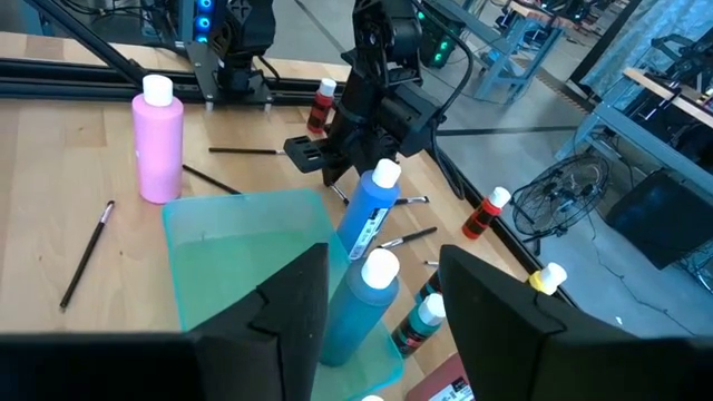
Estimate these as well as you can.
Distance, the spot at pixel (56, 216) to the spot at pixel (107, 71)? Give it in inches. 11.4in
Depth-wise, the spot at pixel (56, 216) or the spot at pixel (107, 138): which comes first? the spot at pixel (56, 216)
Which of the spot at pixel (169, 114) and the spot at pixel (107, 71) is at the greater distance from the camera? the spot at pixel (107, 71)
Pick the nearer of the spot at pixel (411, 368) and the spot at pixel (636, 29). the spot at pixel (411, 368)
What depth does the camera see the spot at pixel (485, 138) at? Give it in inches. 114.1in
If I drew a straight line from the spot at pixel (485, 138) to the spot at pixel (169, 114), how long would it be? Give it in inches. 111.4in
